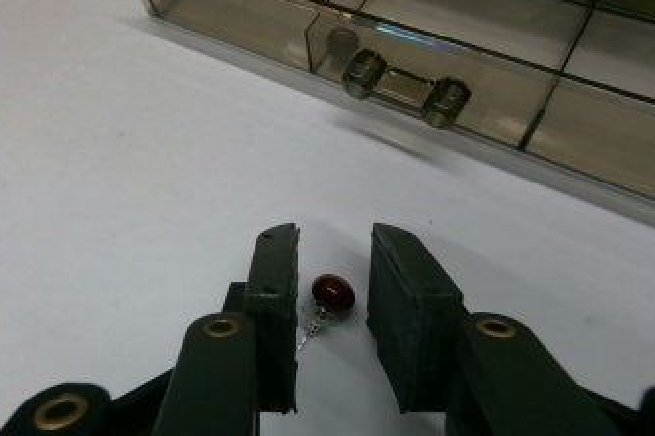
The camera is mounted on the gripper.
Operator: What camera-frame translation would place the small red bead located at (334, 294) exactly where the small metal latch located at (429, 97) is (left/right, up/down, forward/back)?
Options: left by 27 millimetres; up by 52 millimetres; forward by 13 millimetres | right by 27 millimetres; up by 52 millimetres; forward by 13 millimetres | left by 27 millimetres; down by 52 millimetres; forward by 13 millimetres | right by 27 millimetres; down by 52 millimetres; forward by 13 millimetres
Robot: right by 27 millimetres; up by 52 millimetres; forward by 13 millimetres
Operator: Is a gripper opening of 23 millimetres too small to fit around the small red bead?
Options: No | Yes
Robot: No
